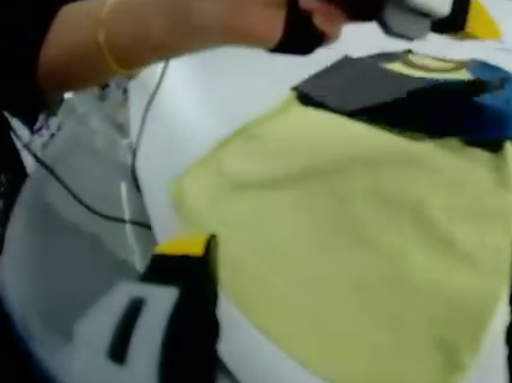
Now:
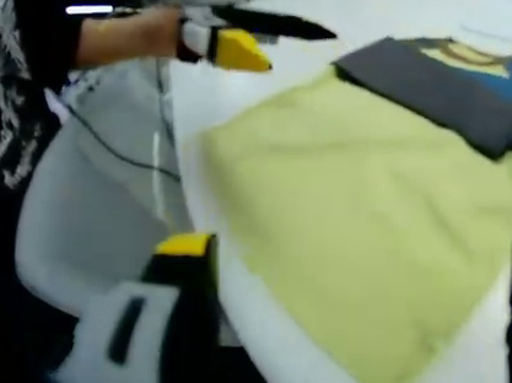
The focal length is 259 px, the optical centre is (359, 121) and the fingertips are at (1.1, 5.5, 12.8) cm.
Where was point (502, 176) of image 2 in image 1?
[489, 177]
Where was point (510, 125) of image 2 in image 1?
[485, 126]
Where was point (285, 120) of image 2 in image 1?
[254, 151]
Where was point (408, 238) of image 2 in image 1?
[404, 257]
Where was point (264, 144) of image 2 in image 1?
[236, 178]
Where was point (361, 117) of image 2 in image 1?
[331, 139]
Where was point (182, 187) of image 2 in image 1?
[154, 233]
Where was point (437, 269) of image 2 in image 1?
[442, 284]
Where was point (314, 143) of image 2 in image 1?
[287, 172]
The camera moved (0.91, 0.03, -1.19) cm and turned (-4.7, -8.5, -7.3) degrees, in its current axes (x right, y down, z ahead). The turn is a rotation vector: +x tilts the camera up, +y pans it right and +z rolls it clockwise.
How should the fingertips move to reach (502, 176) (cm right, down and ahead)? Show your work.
In image 1: (489, 177)
Lens distortion: too large to triangulate
Depth by eye ≈ 20.1 cm
Right of the camera ≈ 12.7 cm
Down from the camera ≈ 4.8 cm
Offset = (right, down, depth) - fingertips = (12.7, 4.8, 20.1) - (1.1, 5.5, 12.8) = (11.6, -0.7, 7.3) cm
Would closing now pinch that exact spot? no
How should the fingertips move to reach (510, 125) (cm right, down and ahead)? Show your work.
In image 1: (485, 126)
Lens distortion: too large to triangulate
Depth by eye ≈ 23.9 cm
Right of the camera ≈ 15.8 cm
Down from the camera ≈ 0.4 cm
Offset = (right, down, depth) - fingertips = (15.8, 0.4, 23.9) - (1.1, 5.5, 12.8) = (14.7, -5.1, 11.1) cm
Would closing now pinch that exact spot? no
